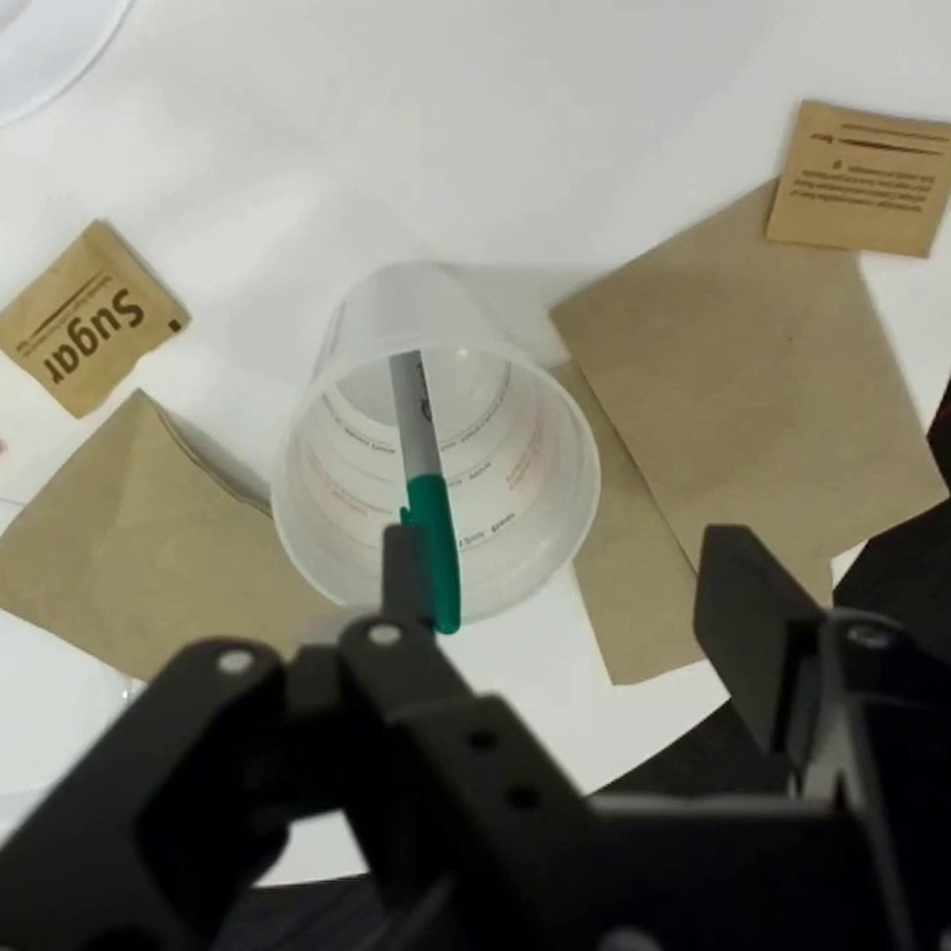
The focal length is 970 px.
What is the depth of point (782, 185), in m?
0.342
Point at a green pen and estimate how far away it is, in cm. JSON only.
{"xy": [428, 499], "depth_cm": 30.5}
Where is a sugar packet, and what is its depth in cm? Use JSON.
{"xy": [89, 316], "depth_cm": 35.2}
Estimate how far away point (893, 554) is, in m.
1.361
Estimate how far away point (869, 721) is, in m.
0.099
